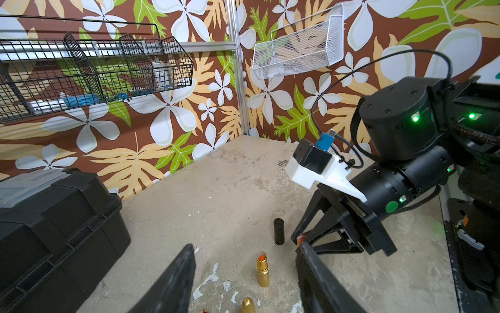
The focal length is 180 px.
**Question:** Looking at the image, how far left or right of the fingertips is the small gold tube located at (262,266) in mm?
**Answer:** right: 22

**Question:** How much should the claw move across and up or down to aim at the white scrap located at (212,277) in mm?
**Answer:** left: 63, then down: 232

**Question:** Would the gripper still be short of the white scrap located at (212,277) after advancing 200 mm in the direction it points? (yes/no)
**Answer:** No.

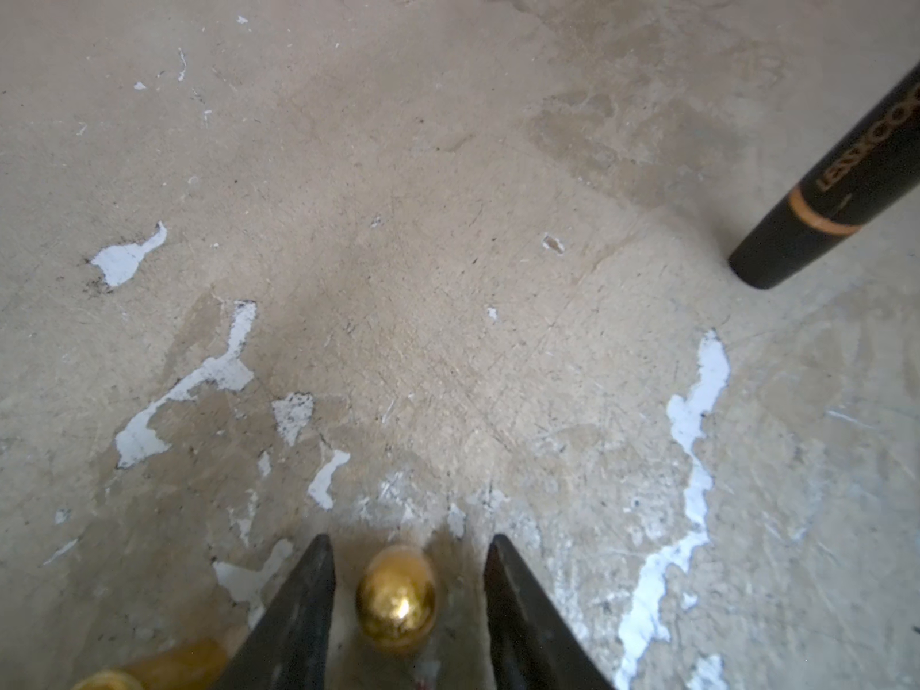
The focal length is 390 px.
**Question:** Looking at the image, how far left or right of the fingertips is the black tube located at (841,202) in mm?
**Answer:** right: 117

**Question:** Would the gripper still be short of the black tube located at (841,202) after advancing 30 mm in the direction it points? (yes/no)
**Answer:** Yes.

